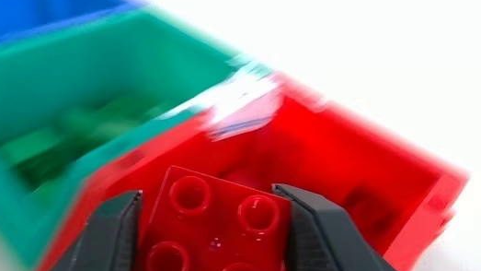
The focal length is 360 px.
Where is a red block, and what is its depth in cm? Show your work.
Pixel: (211, 252)
Opposite edges: (145, 230), (280, 268)
Apparent span = √((280 − 145)² + (268 − 230)²) = 140 px
Real span ≈ 3.2 cm
Depth = focal length × real span / apparent span = 360 × 3.2 / 140 = 8.2 cm
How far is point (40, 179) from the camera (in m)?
0.21
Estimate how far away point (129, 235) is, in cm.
7.7
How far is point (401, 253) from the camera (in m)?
0.14
